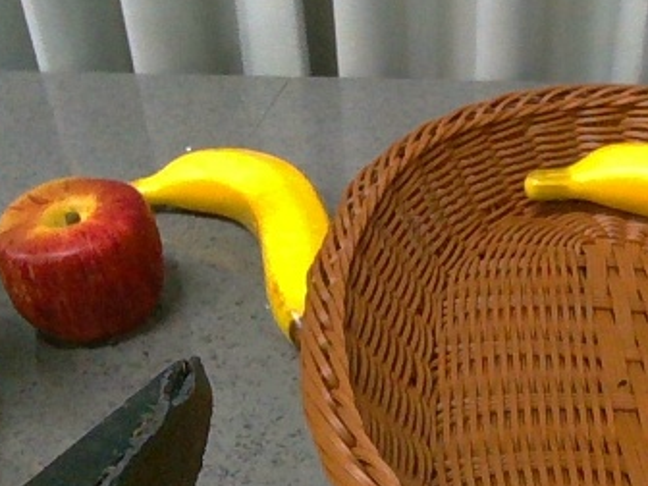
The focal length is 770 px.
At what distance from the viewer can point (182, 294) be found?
0.395m

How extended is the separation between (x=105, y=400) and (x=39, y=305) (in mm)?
51

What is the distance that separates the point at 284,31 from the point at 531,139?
0.297 meters

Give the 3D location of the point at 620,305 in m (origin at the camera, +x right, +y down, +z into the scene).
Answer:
(0.135, 0.029, 0.338)

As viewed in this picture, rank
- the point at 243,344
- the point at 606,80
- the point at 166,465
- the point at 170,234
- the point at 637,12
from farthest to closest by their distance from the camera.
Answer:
the point at 606,80
the point at 637,12
the point at 170,234
the point at 243,344
the point at 166,465

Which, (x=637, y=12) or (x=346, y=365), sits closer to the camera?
(x=346, y=365)

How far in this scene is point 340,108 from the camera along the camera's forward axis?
588mm

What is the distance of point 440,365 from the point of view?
1.032 ft

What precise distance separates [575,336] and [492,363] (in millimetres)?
41

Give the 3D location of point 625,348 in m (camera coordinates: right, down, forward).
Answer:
(0.128, 0.045, 0.315)

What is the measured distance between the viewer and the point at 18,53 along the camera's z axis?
734 mm

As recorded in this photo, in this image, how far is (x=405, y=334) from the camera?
316 mm

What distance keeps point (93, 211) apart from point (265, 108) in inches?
10.18

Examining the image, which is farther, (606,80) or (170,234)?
(606,80)

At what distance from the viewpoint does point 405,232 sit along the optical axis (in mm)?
347

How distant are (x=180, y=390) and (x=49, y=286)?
0.878ft

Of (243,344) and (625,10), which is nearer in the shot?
(243,344)

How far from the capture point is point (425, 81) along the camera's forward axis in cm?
62.8

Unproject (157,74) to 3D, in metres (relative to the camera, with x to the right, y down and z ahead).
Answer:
(-0.140, -0.144, 0.672)

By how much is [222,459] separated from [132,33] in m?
0.466

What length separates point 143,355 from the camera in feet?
1.176

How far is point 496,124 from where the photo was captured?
1.315 feet

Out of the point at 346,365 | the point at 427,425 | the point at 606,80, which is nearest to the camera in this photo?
the point at 346,365
